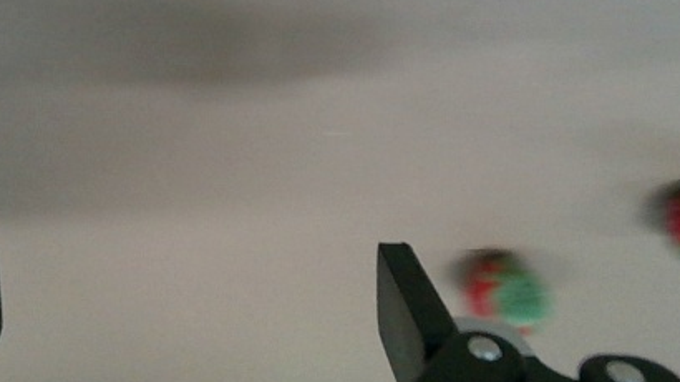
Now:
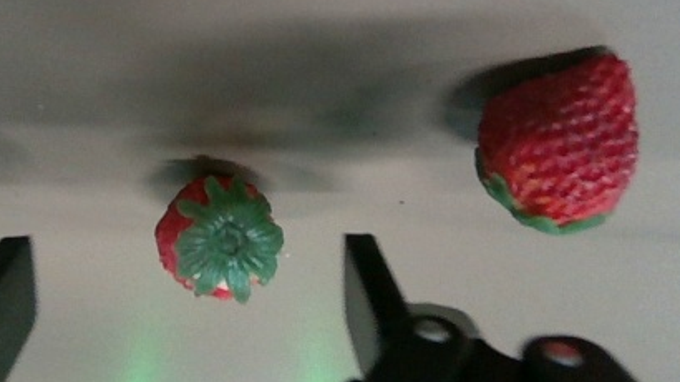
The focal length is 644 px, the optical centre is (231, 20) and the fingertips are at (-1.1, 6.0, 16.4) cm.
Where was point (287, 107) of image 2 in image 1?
[546, 211]
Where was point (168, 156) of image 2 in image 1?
[464, 249]
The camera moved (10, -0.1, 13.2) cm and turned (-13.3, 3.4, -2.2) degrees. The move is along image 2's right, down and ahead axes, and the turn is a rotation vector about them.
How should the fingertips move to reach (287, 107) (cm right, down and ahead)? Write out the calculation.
In image 1: (546, 211)
Lens distortion: small
Corrected for the turn = (546, 211) rotated by (13.3, -3.4, 2.2) degrees = (484, 64)
Disparity in x = 484 - 287 = 197 px
Pixels from centre = 484 - 231 = 253 px
Depth = (focal length × move right - pixels from centre × move ahead) / disparity = (644 × 10 - 253 × 13.2) / 197 = (6440 - 3339.6) / 197 = 3100.4 / 197 = 15.7 cm
Right of the camera = (x - centre x) × depth / focal length = (287 - 231) × 15.7 / 644 = 1.4 cm
Down from the camera = (y - centre y) × depth / focal length = (107 - 20) × 15.7 / 644 = 2.1 cm
Offset = (right, down, depth) - fingertips = (1.4, 2.1, 15.7) - (-1.1, 6.0, 16.4) = (2.5, -3.9, -0.7) cm
Between the fingers? no
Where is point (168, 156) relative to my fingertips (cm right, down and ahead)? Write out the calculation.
In image 1: (464, 249)
Lens distortion: small
Corrected for the turn = (464, 249) rotated by (13.3, -3.4, 2.2) degrees = (405, 95)
Disparity in x = 405 - 168 = 237 px
Pixels from centre = 405 - 231 = 174 px
Depth = (focal length × move right - pixels from centre × move ahead) / disparity = (644 × 10 - 174 × 13.2) / 237 = (6440 - 2296.8) / 237 = 4143.2 / 237 = 17.5 cm
Right of the camera = (x - centre x) × depth / focal length = (168 - 231) × 17.5 / 644 = -1.7 cm
Down from the camera = (y - centre y) × depth / focal length = (156 - 20) × 17.5 / 644 = 3.7 cm
Offset = (right, down, depth) - fingertips = (-1.7, 3.7, 17.5) - (-1.1, 6.0, 16.4) = (-0.6, -2.3, 1.1) cm
Between the fingers? no
